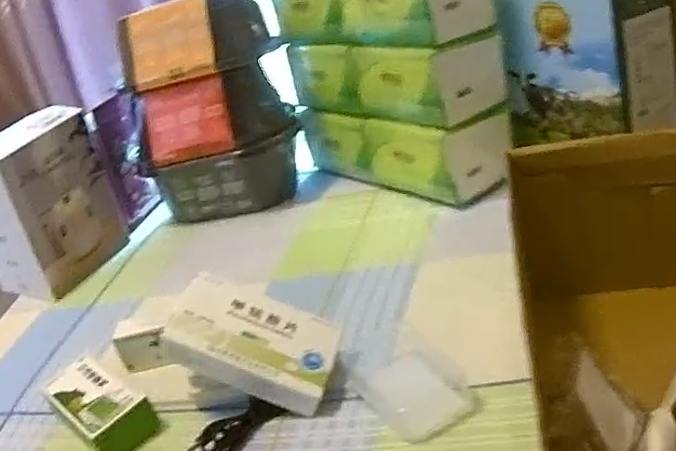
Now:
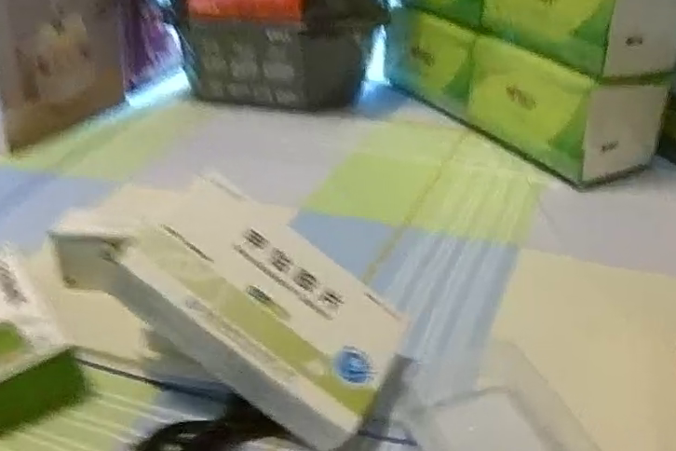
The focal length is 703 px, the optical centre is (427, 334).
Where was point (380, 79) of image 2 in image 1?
[310, 168]
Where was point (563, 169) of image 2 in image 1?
[446, 198]
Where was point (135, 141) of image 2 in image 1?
[145, 264]
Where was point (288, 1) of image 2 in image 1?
[223, 136]
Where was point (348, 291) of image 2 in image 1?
[301, 319]
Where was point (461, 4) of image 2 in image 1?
[345, 100]
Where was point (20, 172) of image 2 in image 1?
[70, 309]
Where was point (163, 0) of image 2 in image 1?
[133, 158]
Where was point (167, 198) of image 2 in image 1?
[179, 299]
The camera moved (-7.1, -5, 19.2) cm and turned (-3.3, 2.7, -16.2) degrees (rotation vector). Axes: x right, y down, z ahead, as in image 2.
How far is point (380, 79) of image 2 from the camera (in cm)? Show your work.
Same point in image 1: (310, 168)
Lens distortion: too large to triangulate
Depth ≈ 66.4 cm
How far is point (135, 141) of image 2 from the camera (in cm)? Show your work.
Same point in image 1: (145, 264)
Lens distortion: too large to triangulate
Depth ≈ 52.8 cm
